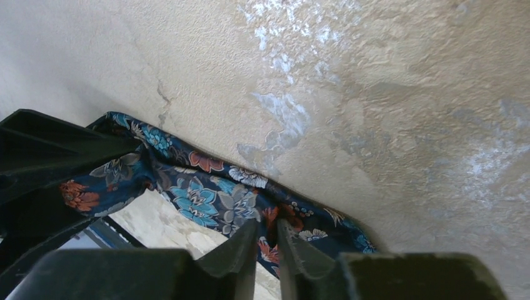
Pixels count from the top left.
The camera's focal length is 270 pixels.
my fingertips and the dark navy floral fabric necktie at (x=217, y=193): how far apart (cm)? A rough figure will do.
4

